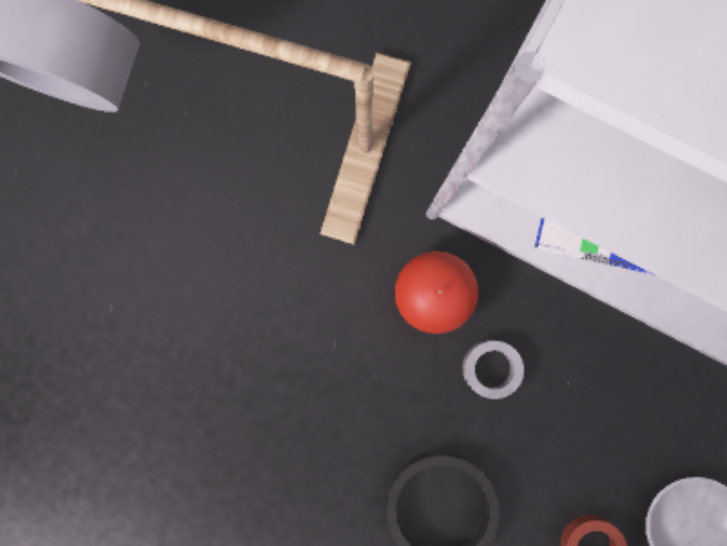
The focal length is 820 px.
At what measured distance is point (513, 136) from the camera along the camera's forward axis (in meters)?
0.486

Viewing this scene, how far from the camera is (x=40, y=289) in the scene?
2.310 feet

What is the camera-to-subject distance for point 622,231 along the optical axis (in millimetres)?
483

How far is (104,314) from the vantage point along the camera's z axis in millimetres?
703

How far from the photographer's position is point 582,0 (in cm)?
28.2

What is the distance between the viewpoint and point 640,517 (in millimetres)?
693

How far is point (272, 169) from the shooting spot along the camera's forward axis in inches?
27.86

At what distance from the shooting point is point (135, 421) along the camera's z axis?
699 millimetres

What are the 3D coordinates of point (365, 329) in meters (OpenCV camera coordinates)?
(0.001, 0.048, 0.701)

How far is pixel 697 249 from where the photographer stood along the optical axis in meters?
0.482
